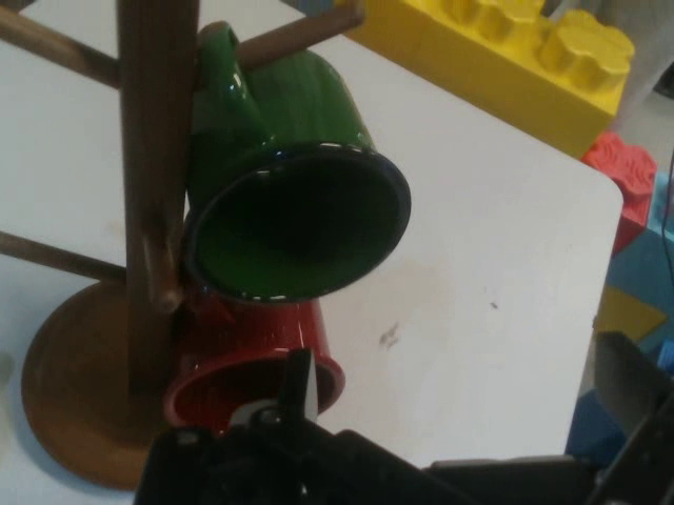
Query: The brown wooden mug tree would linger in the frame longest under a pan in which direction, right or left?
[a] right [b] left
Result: [b] left
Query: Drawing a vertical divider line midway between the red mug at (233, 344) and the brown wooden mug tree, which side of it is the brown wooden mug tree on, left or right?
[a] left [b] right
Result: [a] left
